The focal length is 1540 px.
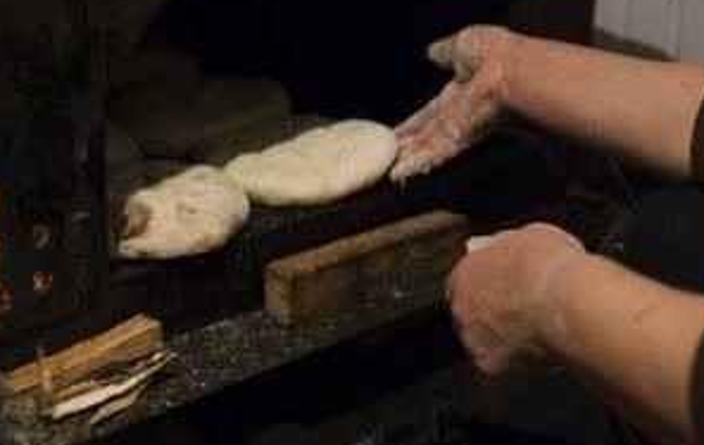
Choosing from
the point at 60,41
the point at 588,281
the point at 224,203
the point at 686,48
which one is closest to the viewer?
the point at 588,281

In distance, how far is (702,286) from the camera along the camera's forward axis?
1.39 m

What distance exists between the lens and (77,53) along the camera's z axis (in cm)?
133

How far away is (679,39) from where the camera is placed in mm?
2317

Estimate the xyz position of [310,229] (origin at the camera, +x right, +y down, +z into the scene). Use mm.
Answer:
(-45, 7, 1659)

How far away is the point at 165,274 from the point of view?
60.0 inches

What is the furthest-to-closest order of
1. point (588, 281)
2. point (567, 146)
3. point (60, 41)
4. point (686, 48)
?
point (686, 48) → point (567, 146) → point (60, 41) → point (588, 281)

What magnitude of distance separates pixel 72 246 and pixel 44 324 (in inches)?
3.2

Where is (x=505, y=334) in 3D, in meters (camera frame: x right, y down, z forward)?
(0.11, 0.08, 1.16)

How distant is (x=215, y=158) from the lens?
1.74 metres

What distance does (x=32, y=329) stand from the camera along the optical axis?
142 centimetres

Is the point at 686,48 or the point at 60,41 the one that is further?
the point at 686,48

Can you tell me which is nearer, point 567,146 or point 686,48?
point 567,146

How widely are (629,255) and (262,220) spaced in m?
0.40

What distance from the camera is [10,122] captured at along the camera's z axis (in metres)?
1.30

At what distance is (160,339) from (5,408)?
29 centimetres

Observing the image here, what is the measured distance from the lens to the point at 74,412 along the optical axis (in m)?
1.42

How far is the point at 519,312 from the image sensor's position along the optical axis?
1131 mm

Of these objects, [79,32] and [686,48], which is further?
[686,48]

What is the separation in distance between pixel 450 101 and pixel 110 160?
15.0 inches

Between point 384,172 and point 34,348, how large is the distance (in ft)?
1.55

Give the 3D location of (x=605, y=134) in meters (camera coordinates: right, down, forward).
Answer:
(0.25, -0.09, 1.55)

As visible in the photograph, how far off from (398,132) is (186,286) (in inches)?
14.5
